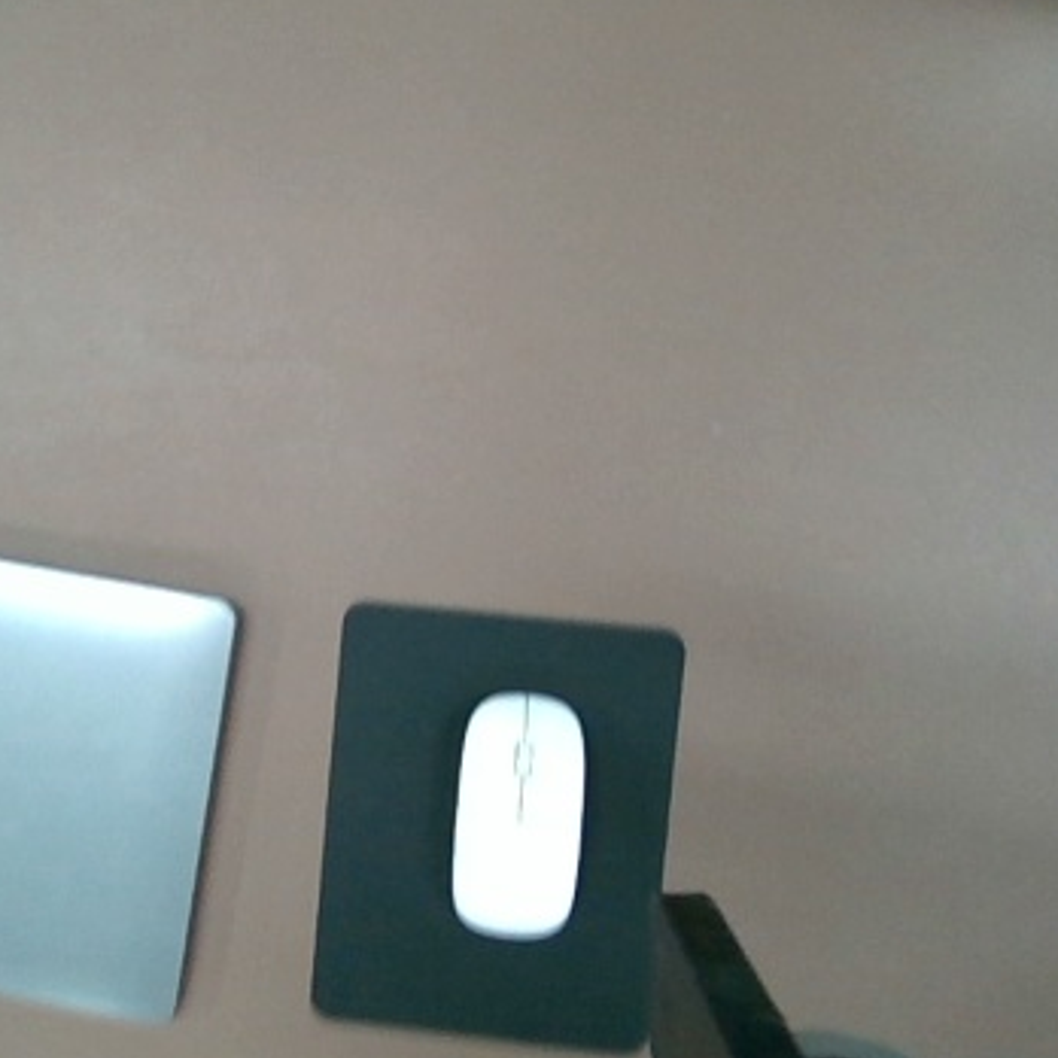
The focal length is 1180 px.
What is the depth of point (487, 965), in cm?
57.4
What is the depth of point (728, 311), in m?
0.56
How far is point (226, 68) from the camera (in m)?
0.57
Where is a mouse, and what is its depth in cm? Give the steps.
Location: (521, 791)
Edges: (509, 937), (527, 695)
Apparent span = √((527 − 509)² + (937 − 695)²) = 243 px
Real span ≈ 11.3 cm
Depth = focal length × real span / apparent span = 1180 × 11.3 / 243 = 54.9 cm
